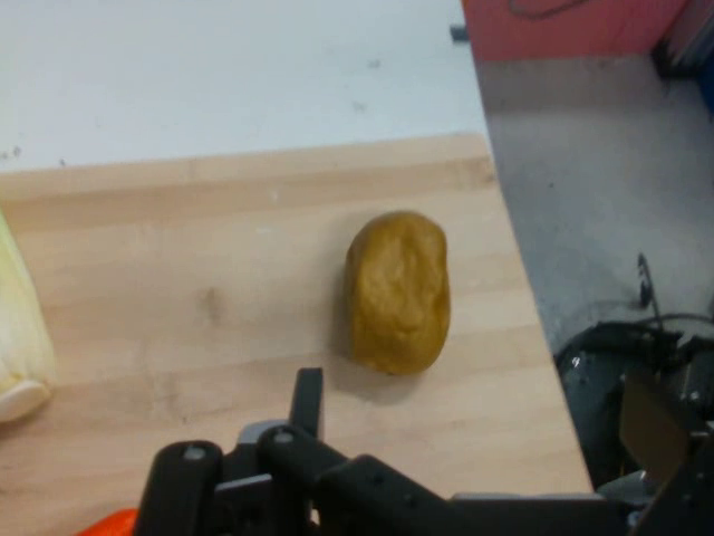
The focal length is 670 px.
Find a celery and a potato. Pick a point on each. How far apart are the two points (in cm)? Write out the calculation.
Celery: pixel (17, 357), depth: about 32.6 cm
Potato: pixel (399, 294), depth: about 35.2 cm
Difference in the image plane: about 18.7 cm
Depth difference = 35.2 - 32.6 = 2.6 cm
Straight-line distance = sqrt(difference in the image plane^2 + depth difference^2) = sqrt(18.7^2 + 2.6^2) = 18.9 cm
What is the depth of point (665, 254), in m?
1.042
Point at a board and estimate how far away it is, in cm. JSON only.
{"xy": [169, 300], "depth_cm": 38.6}
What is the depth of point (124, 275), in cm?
38.9
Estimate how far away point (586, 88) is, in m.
1.165
